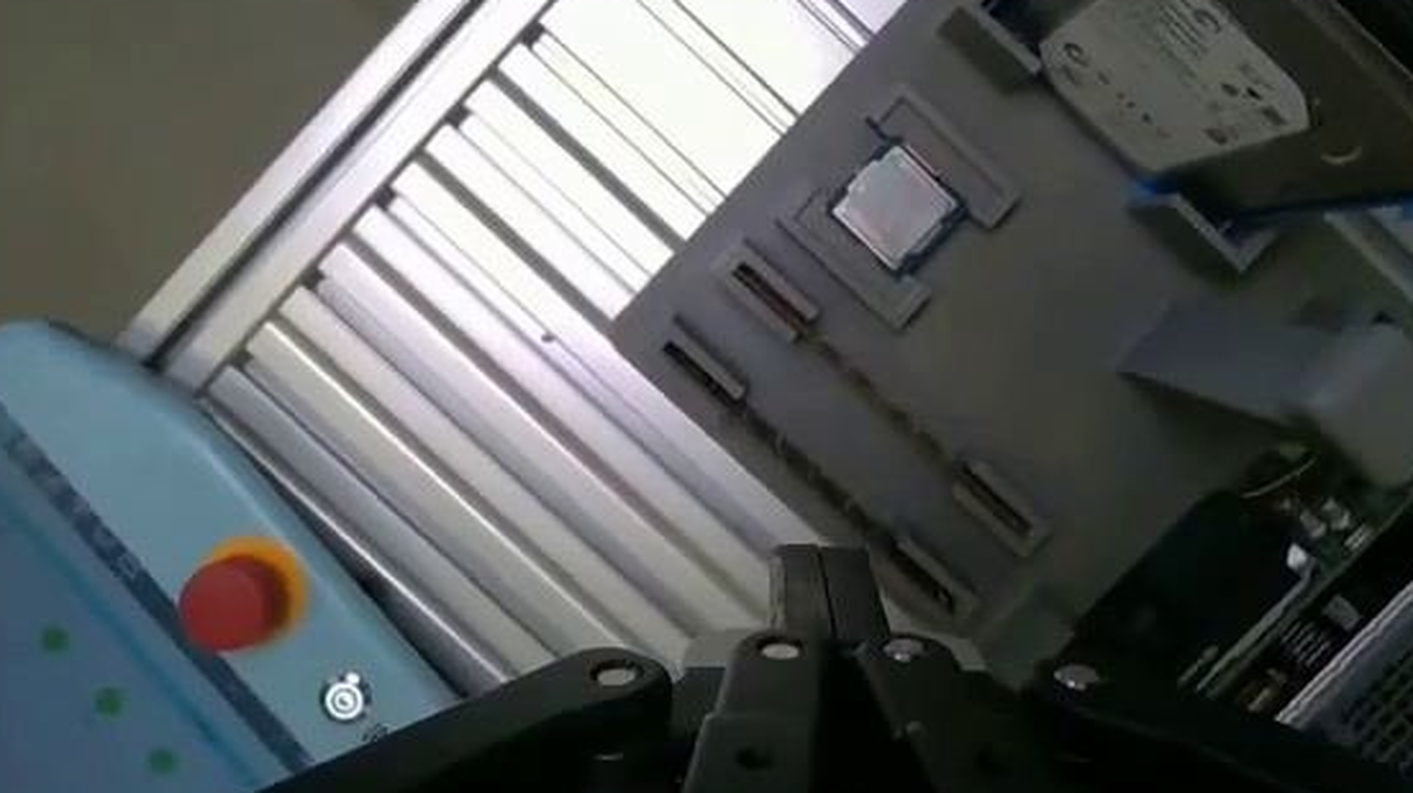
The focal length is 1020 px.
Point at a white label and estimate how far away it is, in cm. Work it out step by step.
Position in the image: (1160, 70)
Endpoints: (1093, 0), (1234, 149)
Size in the image = √((1234 − 1093)² + (149 − 0)²) = 205 px
Actual size ≈ 5.9 cm
Distance = focal length × actual size ÷ size in the image = 1020 × 5.9 ÷ 205 = 29.4 cm
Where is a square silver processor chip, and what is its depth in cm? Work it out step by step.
Position in the image: (891, 206)
Endpoints: (859, 171), (933, 246)
Size in the image = √((933 − 859)² + (246 − 171)²) = 105 px
Actual size ≈ 3.6 cm
Distance = focal length × actual size ÷ size in the image = 1020 × 3.6 ÷ 105 = 35.0 cm
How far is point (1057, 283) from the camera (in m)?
0.360
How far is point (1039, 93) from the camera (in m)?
0.355
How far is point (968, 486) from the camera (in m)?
0.352
